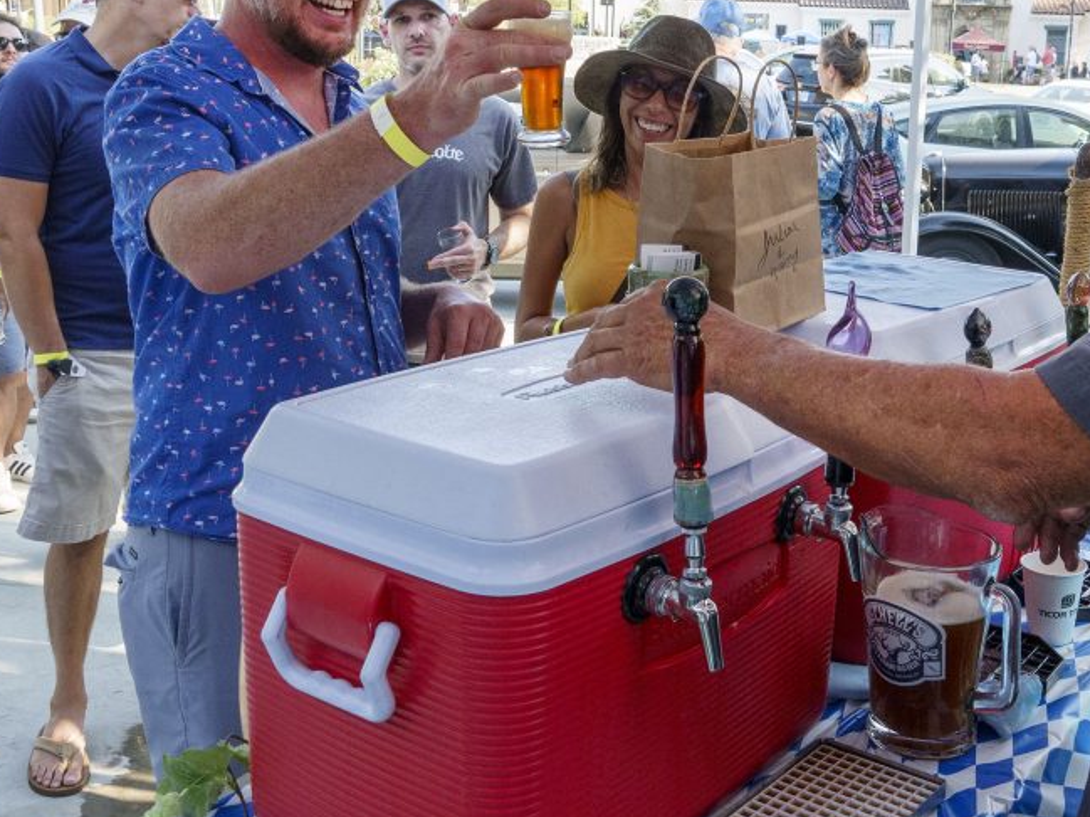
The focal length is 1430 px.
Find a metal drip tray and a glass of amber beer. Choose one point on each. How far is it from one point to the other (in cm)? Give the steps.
Metal drip tray: at (840, 790), depth: about 123.2 cm
Glass of amber beer: at (931, 631), depth: about 126.5 cm
Offset in the image plane: about 15.3 cm
Depth offset = 126.5 - 123.2 = 3.3 cm
Distance = sqrt(offset in the image plane^2 + depth offset^2) = sqrt(15.3^2 + 3.3^2) = 15.7 cm
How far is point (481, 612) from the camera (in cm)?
100.6
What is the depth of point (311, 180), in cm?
131.6
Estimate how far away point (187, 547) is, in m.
1.551
